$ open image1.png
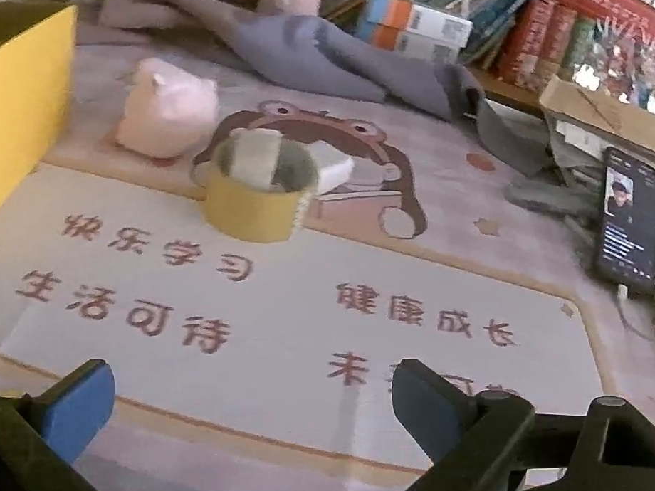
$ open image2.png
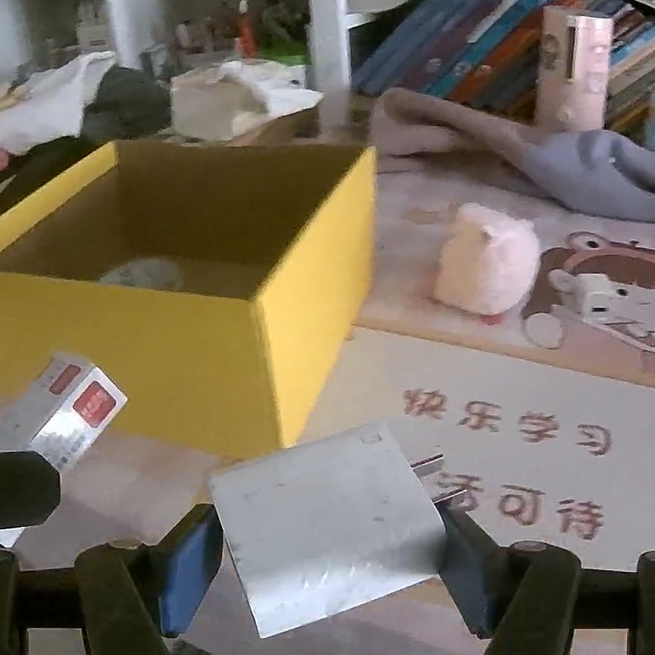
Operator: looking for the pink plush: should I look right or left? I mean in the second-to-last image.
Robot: Left
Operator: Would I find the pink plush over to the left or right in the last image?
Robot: Right
